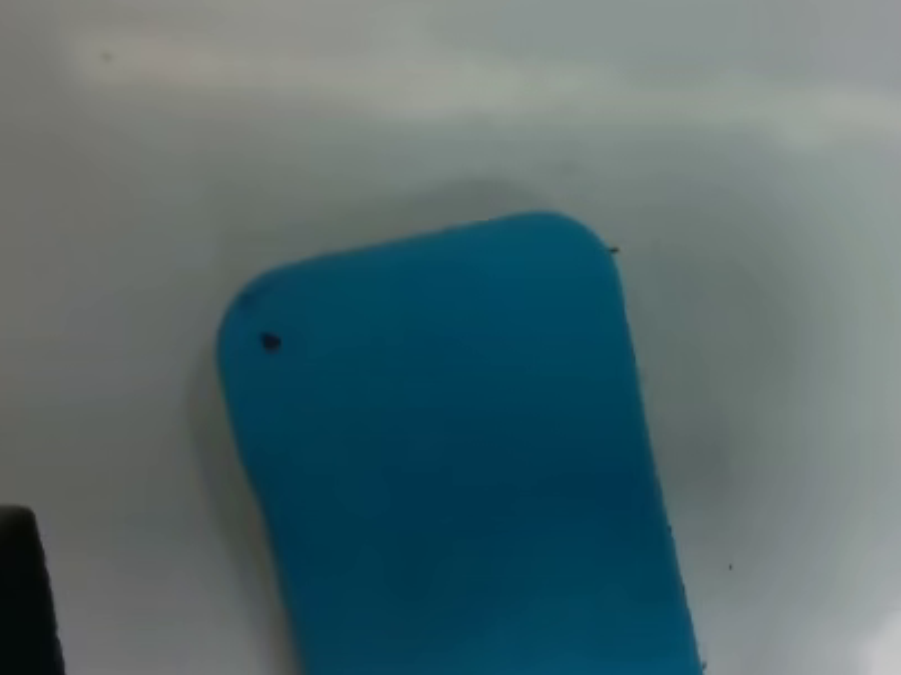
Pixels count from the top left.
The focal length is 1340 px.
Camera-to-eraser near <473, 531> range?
It's about 0.173 m away.
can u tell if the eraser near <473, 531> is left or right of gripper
Should be left.
